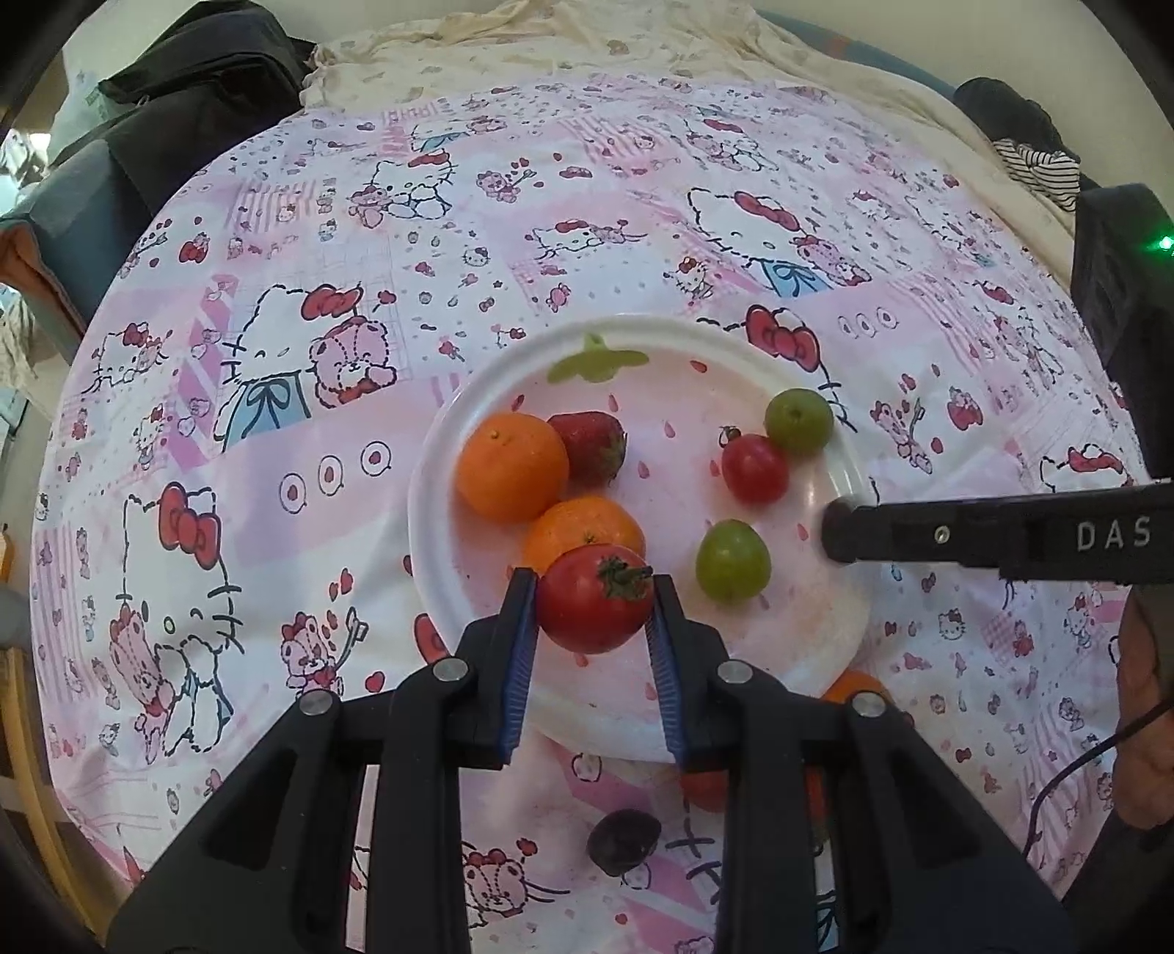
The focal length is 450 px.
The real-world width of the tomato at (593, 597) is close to 0.03 m.
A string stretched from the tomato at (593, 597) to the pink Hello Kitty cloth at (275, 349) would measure 0.23 m.
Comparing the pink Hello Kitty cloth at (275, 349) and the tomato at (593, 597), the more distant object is the pink Hello Kitty cloth.
